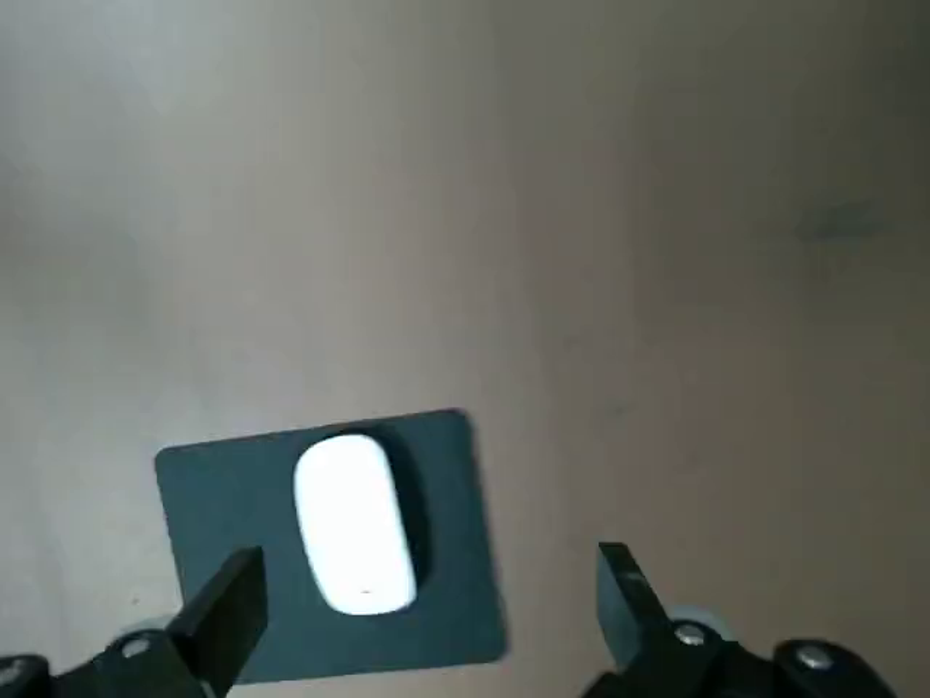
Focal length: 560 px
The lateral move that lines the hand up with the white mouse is 6 cm left.
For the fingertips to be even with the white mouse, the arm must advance 17 cm.
